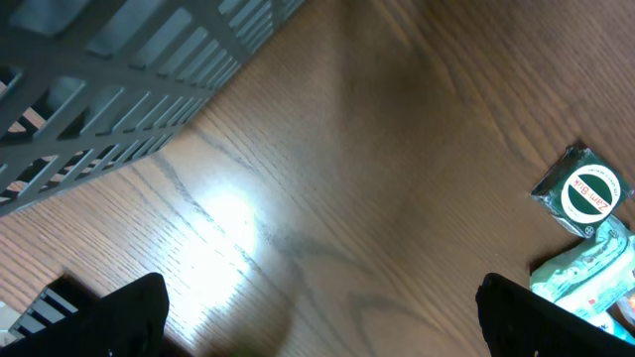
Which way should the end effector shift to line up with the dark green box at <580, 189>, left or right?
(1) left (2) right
2

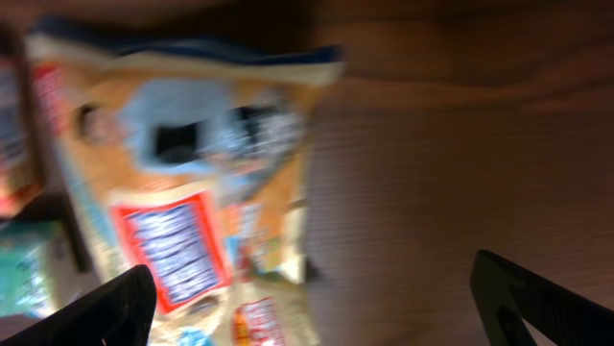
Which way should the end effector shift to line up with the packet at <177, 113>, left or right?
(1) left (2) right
1

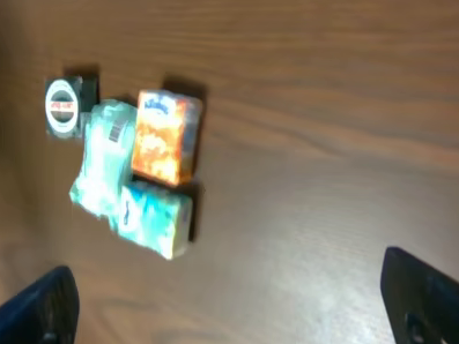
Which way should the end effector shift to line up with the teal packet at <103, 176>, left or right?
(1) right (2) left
2

